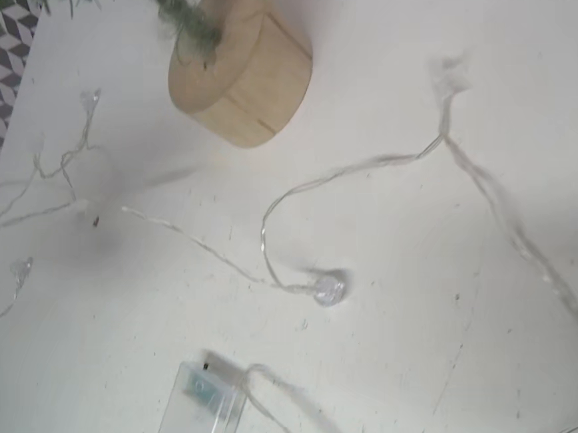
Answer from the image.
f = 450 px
Q: Which of these is closer to the viewer: the spot at (57,229) or the spot at (229,241)?
A: spot at (229,241)
Q: farther from camera: the spot at (552,13) or the spot at (63,413)?
A: spot at (63,413)
Q: the depth at the spot at (189,124)? Answer in m. Just the number.
A: 0.39
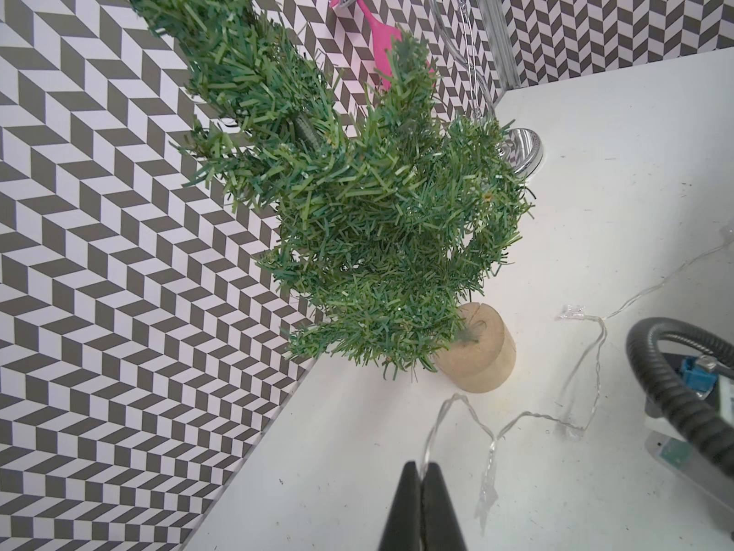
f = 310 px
Q: Which of these is closer to the viewer: the spot at (425,148) or the spot at (69,483)?
A: spot at (425,148)
Q: farther from camera: the spot at (75,310) or the spot at (593,365)?
A: spot at (75,310)
Q: the depth at the spot at (480,97)? Answer in m. Just the number.
A: 0.71
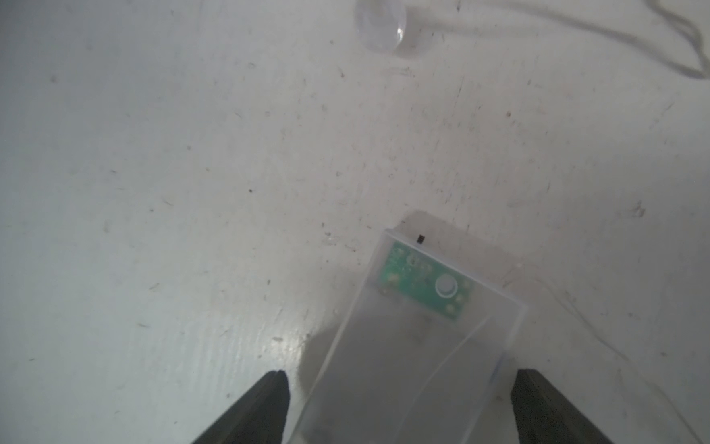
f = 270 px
Q: Which of these is closer to the viewer: the spot at (584,400) or the spot at (229,395)?
A: spot at (584,400)
Q: the depth at the spot at (172,213)? Answer in m. Just the number.
A: 0.12
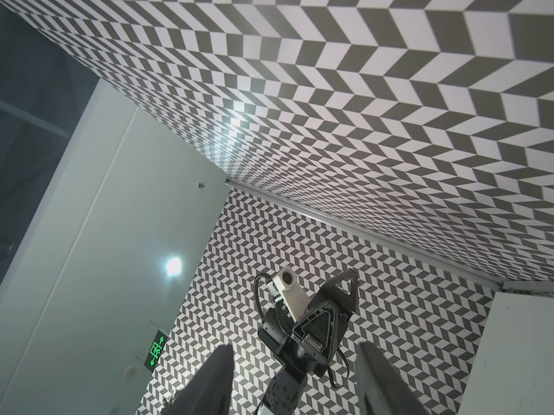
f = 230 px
Q: Which of these is closer to the viewer: the spot at (216,34) or the spot at (373,331)?
A: spot at (216,34)
Q: the depth at the spot at (251,97)? Answer in m. Just the number.
A: 0.29
